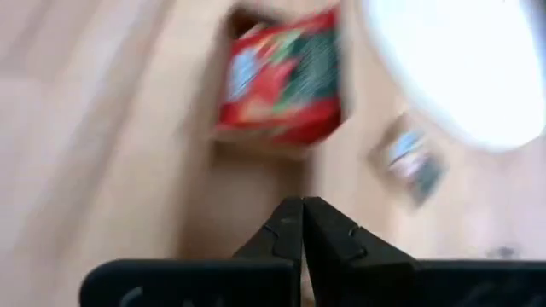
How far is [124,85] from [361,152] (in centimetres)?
19.6

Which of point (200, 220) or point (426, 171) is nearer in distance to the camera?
point (200, 220)

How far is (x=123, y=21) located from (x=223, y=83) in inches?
3.31

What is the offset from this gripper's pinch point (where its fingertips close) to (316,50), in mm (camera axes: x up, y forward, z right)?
(73, 36, 11)

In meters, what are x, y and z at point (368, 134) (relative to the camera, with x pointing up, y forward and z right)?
(0.019, 0.255, 0.087)

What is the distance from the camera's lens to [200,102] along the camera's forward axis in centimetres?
20.8

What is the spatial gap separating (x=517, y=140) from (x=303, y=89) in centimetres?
33.1

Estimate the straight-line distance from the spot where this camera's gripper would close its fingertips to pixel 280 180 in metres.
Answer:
0.105

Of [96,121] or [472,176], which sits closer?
[96,121]

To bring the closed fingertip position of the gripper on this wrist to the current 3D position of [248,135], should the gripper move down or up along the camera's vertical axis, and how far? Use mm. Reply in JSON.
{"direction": "up", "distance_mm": 30}

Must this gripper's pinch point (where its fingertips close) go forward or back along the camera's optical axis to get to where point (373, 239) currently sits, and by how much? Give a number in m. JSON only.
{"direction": "back", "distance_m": 0.041}

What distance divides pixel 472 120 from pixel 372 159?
0.500 feet

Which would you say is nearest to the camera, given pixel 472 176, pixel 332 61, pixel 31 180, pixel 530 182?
pixel 332 61

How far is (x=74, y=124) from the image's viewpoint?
0.176 meters

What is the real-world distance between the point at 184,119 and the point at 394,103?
7.93 inches

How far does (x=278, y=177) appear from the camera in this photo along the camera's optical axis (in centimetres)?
21.5

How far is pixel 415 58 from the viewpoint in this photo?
301mm

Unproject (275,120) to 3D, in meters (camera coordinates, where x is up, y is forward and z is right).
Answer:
(0.018, 0.148, 0.000)

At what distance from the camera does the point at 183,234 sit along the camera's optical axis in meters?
0.182

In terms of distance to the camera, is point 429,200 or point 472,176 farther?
point 472,176

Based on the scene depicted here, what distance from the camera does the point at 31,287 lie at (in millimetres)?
150

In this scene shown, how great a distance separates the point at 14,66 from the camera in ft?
0.564

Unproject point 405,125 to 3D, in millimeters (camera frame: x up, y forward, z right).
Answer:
(28, 267, 127)

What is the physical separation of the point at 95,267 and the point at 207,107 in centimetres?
12.5

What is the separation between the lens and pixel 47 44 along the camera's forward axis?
18.1cm

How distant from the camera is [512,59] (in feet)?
1.190

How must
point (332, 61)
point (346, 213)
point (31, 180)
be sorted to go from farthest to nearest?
point (346, 213), point (31, 180), point (332, 61)
